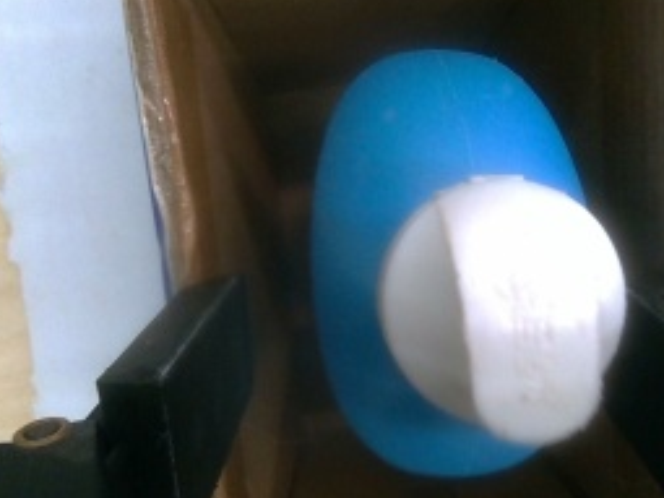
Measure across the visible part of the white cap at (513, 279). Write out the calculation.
Actual span ≈ 3.0 cm
Edges: (455, 416), (551, 191)
Span in the image = √((551 - 455)² + (416 - 191)²) = 245 px
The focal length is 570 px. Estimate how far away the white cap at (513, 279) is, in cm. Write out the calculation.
Depth = focal length · actual span / span in the image = 570 · 3.0 / 245 = 7.0 cm
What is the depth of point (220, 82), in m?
0.144
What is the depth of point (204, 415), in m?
0.079
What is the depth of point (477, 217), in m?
0.071
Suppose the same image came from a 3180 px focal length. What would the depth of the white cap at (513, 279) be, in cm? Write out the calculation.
Depth = focal length · actual span / span in the image = 3180 · 3.0 / 245 = 38.9 cm
